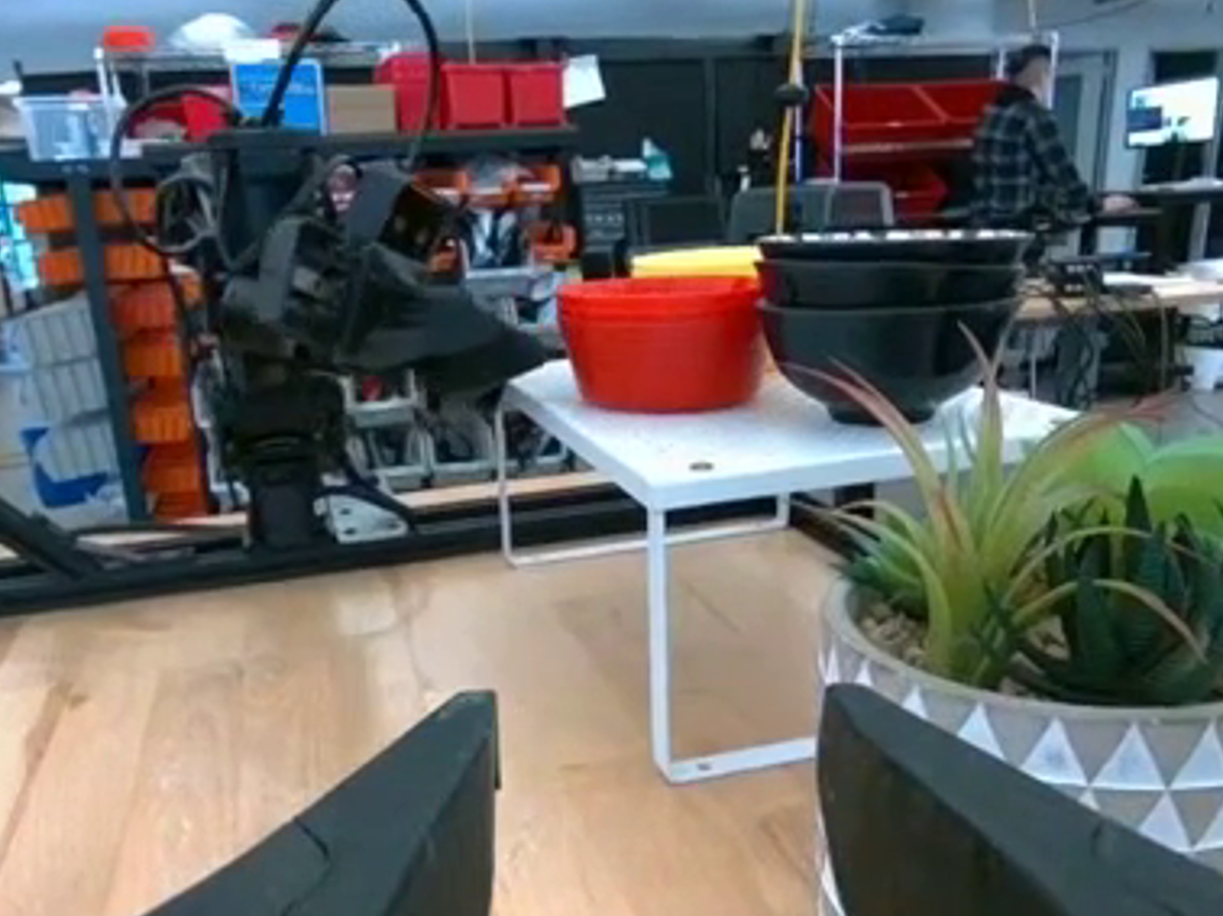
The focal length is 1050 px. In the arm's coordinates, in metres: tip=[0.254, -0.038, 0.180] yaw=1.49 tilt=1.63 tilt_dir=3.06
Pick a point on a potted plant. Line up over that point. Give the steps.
Potted plant: at (1066, 610)
Where the gripper would land: below the picture
Gap right in the picture ≈ 0.114 m
Gap up in the picture ≈ 0.145 m
Picture right, in the arm's axes = (cos(yaw), sin(yaw)) = (cos(1.49), sin(1.49)) = (0.081, 0.997)
Picture up, in the arm's axes = (-sin(yaw), cos(yaw)) = (-0.997, 0.081)
Move = gap right * picture right + gap up * picture up = 0.114 * (0.081, 0.997) + 0.145 * (-0.997, 0.081) = (-0.135, 0.125) m
Goal = tip + move = (0.254, -0.038) + (-0.135, 0.125) = (0.119, 0.087) m
Distance to move = sqrt((-0.135)^2 + 0.125^2) = 0.184 m
Lined up already (within 0.02 m)? 0.184 >= 0.02, so no
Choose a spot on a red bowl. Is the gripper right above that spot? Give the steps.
Red bowl: at (661, 344)
Where the gripper would land: below the picture
Gap right in the picture ≈ 0.042 m
Gap up in the picture ≈ 0.418 m
Picture right, in the arm's axes = (cos(yaw), sin(yaw)) = (cos(1.49), sin(1.49)) = (0.081, 0.997)
Picture up, in the arm's axes = (-sin(yaw), cos(yaw)) = (-0.997, 0.081)
Move = gap right * picture right + gap up * picture up = 0.042 * (0.081, 0.997) + 0.418 * (-0.997, 0.081) = (-0.413, 0.076) m
Goal = tip + move = (0.254, -0.038) + (-0.413, 0.076) = (-0.159, 0.038) m
Distance to move = sqrt((-0.413)^2 + 0.076^2) = 0.420 m
Lined up (within 0.02 m)? 0.420 >= 0.02, so no
